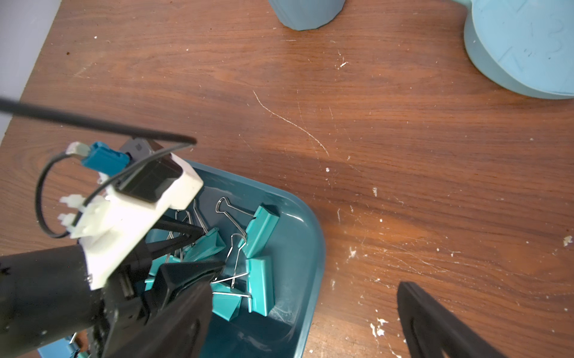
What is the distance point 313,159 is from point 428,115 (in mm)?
137

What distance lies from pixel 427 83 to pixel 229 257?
0.303m

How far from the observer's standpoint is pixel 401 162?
0.732ft

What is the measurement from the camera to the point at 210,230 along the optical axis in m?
0.253

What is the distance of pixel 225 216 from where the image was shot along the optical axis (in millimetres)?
254

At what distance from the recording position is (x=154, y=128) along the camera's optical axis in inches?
12.64

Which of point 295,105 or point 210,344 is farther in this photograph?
point 295,105

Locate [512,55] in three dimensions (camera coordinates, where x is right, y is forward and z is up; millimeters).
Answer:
(224, 204, 118)

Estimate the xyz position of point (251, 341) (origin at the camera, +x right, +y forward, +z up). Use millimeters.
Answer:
(-43, 212, -160)

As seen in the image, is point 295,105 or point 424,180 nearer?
point 424,180

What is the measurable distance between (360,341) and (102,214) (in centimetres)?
23.7

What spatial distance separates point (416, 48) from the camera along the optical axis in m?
0.248

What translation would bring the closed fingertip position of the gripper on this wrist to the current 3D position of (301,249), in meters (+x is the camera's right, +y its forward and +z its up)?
(0.006, 0.130, -0.022)

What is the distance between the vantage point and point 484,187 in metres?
0.201

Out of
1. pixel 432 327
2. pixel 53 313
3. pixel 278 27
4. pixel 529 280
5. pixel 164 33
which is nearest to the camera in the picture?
pixel 432 327

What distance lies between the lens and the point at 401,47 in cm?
25.3

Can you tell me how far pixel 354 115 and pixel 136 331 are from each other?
11.03 inches

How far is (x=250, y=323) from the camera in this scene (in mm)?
218

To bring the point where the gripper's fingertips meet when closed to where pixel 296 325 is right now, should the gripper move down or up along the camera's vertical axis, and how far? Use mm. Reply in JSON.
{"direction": "down", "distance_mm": 88}

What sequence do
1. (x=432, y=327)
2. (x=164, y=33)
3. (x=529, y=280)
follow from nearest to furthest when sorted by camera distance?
(x=432, y=327), (x=529, y=280), (x=164, y=33)

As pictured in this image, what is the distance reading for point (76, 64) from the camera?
0.413 meters

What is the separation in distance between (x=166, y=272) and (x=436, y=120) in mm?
300

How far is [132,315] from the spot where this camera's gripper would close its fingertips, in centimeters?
13.0

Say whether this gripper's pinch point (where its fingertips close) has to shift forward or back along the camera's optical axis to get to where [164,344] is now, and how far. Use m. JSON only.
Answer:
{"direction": "back", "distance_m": 0.032}

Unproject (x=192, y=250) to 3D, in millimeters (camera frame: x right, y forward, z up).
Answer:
(-119, 243, -80)

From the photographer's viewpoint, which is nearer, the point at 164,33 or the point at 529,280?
the point at 529,280

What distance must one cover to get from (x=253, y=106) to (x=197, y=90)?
0.106 meters
